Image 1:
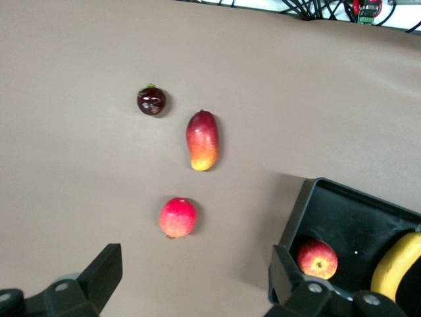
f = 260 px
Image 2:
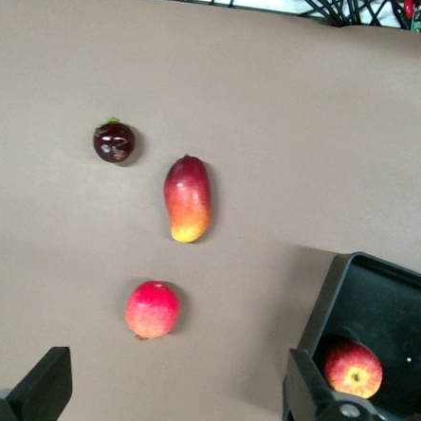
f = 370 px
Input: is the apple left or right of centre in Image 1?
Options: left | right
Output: right
